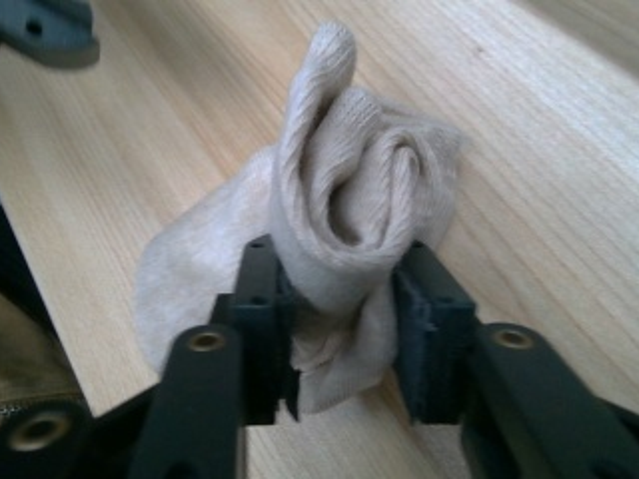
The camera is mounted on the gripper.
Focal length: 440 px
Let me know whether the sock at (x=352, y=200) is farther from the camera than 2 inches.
yes
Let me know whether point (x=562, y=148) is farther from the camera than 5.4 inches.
no
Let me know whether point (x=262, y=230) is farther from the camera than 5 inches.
no
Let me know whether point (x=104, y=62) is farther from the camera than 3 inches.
yes
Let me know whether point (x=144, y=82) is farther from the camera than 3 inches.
yes
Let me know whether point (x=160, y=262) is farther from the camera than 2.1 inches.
yes
